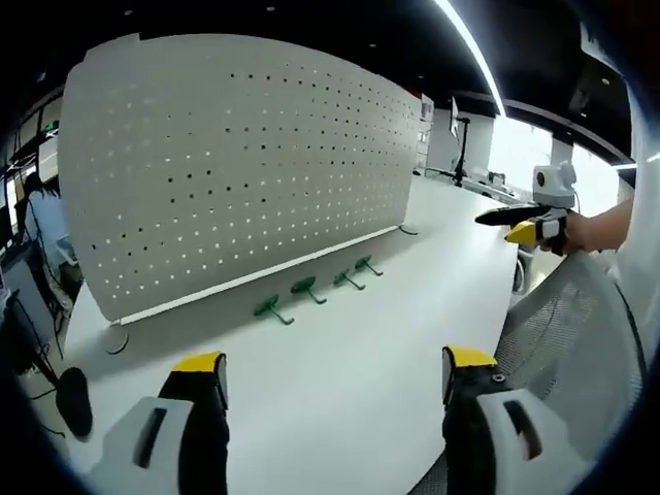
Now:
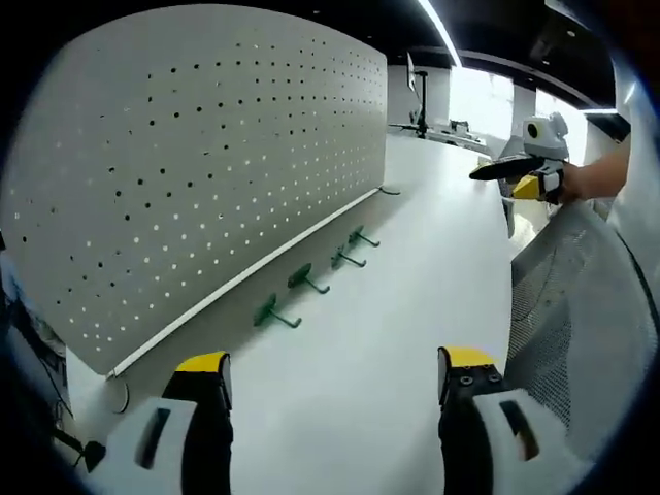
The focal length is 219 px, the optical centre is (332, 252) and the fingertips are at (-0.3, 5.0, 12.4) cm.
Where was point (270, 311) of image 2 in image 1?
[270, 307]
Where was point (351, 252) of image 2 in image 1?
[354, 275]
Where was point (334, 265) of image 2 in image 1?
[336, 283]
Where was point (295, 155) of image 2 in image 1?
[321, 182]
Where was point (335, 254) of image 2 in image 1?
[339, 274]
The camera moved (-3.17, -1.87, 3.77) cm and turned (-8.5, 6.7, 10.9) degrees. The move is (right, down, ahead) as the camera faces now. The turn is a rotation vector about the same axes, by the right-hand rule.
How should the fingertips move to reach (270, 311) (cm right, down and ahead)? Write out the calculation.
In image 1: (270, 307)
Lens distortion: small
Corrected for the turn = (270, 307) rotated by (8.5, -6.7, -10.9) degrees = (252, 288)
Disparity in y = 288 - 311 = -23 px
Pixels from centre = 288 - 252 = 36 px
Depth = (focal length * move down - pixels from centre * move ahead) / disparity = (219 * (-1.87) - 36 * 3.77) / (-23) = (-409.53 - 135.72) / (-23) = -545.25 / (-23) = 23.7 cm
Right of the camera: about -7.2 cm
Down from the camera: about 6.8 cm
From the fingertips = (right, down, depth) - fingertips = (-7.2, 6.8, 23.7) - (-0.3, 5.0, 12.4) = (-6.9, 1.8, 11.3) cm
If I closed now, would that point be between the fingertips? no
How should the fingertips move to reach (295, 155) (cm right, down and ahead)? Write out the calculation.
In image 1: (321, 182)
Lens distortion: too large to triangulate
Depth: about 29.3 cm
Right of the camera: about -5.4 cm
Down from the camera: about -14.1 cm
From the fingertips = (right, down, depth) - fingertips = (-5.4, -14.1, 29.3) - (-0.3, 5.0, 12.4) = (-5.1, -19.1, 16.9) cm
If I closed now, would that point be between the fingertips? no
